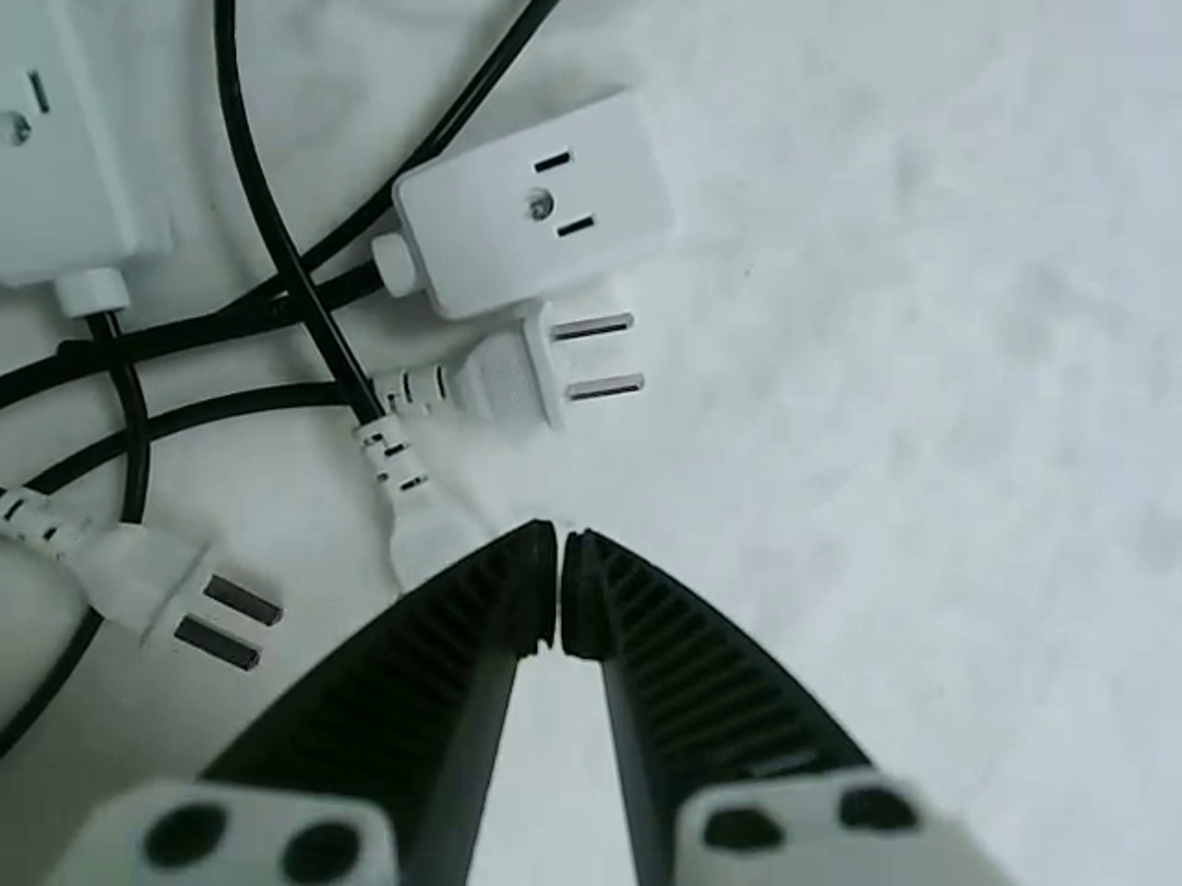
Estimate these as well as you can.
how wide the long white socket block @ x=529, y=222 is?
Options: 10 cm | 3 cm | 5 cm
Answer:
3 cm
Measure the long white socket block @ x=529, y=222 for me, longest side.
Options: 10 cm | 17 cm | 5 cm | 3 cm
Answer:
5 cm
